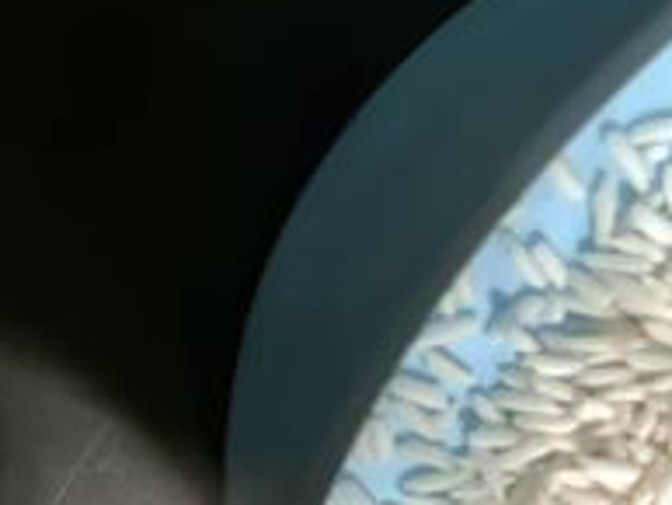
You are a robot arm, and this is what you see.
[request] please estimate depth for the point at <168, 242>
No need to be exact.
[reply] 4 inches
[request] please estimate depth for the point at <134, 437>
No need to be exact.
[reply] 4 inches
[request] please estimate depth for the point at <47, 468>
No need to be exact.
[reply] 4 inches
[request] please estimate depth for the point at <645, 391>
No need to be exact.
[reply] 5 inches
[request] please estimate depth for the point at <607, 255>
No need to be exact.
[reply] 4 inches
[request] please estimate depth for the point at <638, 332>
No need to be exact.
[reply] 5 inches
